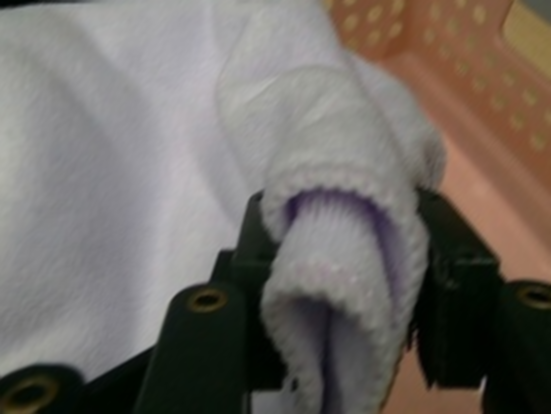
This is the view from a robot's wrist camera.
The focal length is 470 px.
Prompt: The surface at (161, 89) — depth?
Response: Around 15.6 centimeters.

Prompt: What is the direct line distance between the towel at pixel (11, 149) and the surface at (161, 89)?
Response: Around 5.3 centimeters.

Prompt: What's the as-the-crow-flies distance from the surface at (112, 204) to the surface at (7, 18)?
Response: Around 6.7 centimeters.

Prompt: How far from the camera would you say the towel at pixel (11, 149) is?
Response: Around 11.9 centimeters.

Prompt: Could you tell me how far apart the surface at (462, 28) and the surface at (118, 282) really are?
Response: Around 20.8 centimeters.

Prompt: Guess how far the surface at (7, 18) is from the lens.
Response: Around 14.4 centimeters.

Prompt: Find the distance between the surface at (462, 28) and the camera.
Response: Around 23.4 centimeters.

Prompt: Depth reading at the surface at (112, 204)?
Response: Around 13.7 centimeters.

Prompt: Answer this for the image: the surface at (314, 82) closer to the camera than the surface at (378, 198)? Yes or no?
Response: No.

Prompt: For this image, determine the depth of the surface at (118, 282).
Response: Around 13.1 centimeters.

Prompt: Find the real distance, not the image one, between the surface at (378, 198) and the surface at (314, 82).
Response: Around 4.7 centimeters.

